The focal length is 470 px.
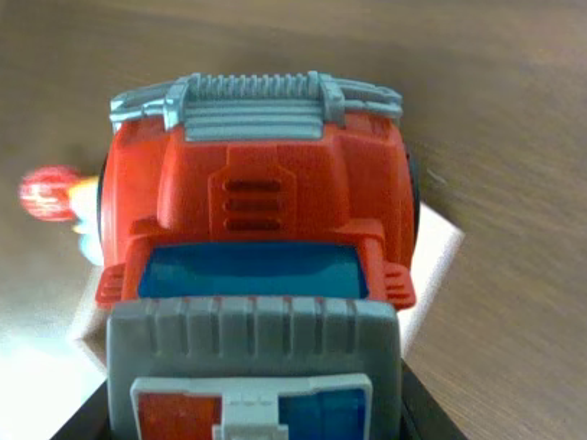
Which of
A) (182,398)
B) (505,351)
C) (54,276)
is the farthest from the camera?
(54,276)

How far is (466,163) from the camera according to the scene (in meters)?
0.313

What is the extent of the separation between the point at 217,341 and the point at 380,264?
2.9cm

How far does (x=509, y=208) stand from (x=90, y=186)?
1.222 feet

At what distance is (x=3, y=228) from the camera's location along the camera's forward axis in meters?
0.617

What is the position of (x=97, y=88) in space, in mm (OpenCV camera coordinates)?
(-245, -164, 558)

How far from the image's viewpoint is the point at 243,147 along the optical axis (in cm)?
7.7

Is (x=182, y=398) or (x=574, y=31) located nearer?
(x=182, y=398)

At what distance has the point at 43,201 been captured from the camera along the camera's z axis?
488 millimetres

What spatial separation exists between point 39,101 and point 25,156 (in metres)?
0.082

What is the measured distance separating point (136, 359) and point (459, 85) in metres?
0.310

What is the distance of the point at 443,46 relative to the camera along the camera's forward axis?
1.098 feet

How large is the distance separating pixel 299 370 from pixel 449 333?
0.253 meters

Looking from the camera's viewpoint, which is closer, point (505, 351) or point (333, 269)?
point (333, 269)

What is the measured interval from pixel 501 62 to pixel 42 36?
0.646 meters

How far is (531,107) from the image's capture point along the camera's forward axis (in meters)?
0.299

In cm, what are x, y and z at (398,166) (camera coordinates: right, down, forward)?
(1.8, -0.9, 8.5)

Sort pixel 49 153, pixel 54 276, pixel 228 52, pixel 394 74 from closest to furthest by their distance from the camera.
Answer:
pixel 394 74
pixel 228 52
pixel 54 276
pixel 49 153

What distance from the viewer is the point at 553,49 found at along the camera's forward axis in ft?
0.981

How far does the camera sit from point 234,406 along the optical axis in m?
0.064

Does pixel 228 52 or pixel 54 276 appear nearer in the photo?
pixel 228 52

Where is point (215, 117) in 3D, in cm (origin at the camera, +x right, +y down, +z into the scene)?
(-1.4, -1.8, 8.1)

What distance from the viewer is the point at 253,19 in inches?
17.23
